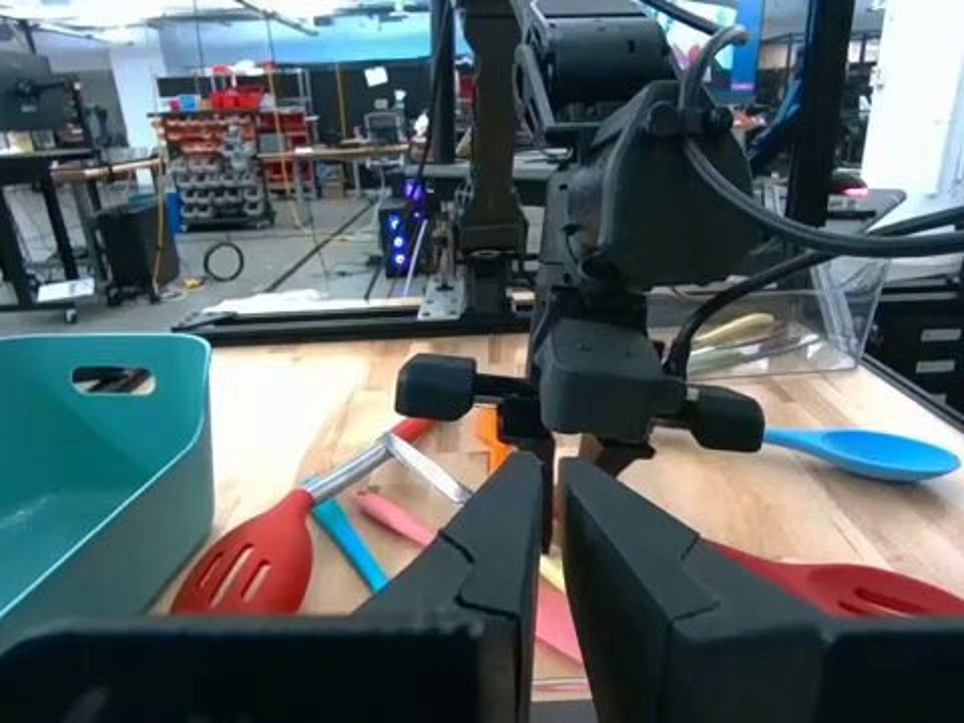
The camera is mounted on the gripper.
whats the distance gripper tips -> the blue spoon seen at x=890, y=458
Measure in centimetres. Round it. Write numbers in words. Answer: forty-five centimetres
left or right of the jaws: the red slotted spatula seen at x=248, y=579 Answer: left
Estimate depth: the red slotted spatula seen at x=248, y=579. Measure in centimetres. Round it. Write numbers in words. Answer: thirty-five centimetres
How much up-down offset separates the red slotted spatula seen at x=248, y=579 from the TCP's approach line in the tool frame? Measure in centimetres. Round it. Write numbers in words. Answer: down seventeen centimetres
